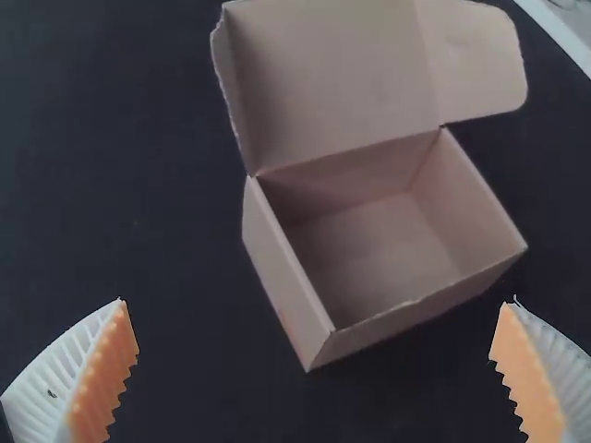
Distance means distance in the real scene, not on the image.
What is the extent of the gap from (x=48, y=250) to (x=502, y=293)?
405mm

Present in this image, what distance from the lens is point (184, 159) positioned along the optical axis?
451mm

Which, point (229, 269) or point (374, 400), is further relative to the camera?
point (229, 269)

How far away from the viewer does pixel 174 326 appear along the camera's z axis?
36.7 centimetres

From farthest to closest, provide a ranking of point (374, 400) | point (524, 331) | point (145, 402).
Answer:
point (374, 400) > point (145, 402) > point (524, 331)

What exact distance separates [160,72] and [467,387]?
0.440m

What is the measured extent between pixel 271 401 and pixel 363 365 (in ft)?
0.251

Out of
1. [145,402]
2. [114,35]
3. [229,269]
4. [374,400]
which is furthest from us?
[114,35]

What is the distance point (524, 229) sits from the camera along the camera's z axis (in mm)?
484

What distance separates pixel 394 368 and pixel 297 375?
7.7 cm

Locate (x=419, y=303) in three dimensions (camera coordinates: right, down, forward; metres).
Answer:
(0.067, 0.048, 0.331)

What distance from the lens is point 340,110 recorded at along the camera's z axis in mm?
368

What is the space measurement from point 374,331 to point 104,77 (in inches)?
15.42

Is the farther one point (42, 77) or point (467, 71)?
point (42, 77)

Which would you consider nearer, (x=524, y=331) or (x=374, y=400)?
(x=524, y=331)

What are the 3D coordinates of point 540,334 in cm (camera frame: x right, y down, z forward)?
(5.5, 2.6, 11.2)

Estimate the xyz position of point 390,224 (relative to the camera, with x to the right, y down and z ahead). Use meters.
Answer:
(0.064, -0.005, 0.452)

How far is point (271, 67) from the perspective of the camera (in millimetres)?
343

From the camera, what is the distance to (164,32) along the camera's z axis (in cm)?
54.9

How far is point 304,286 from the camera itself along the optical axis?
309 mm

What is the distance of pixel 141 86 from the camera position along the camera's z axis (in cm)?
49.4

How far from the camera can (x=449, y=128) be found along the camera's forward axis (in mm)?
542

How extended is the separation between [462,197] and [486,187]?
2.9cm
